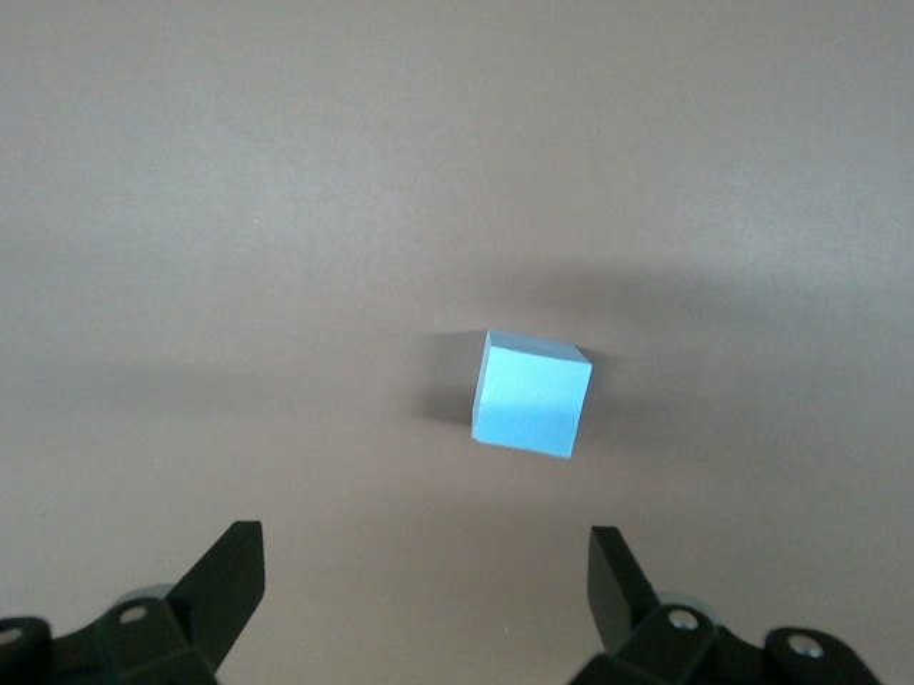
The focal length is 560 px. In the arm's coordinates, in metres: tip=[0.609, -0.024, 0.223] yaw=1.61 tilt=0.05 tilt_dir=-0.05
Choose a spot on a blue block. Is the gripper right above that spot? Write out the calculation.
Blue block: at (531, 388)
Going straight down, the gripper lands at: (448, 393)
Error right in the picture: about 0.051 m
Error up in the picture: about 0.015 m
Picture right, in the arm's axes = (cos(yaw), sin(yaw)) = (cos(1.61), sin(1.61)) = (-0.039, 0.999)
Picture up, in the arm's axes = (-sin(yaw), cos(yaw)) = (-0.999, -0.039)
Move = error right * picture right + error up * picture up = 0.051 * (-0.039, 0.999) + 0.015 * (-0.999, -0.039) = (-0.017, 0.050) m
Target = tip + move = (0.609, -0.024) + (-0.017, 0.050) = (0.592, 0.026) m
Length of the move = sqrt((-0.017)^2 + 0.050^2) = 0.053 m
Lined up (within 0.02 m)? 0.053 >= 0.02, so no
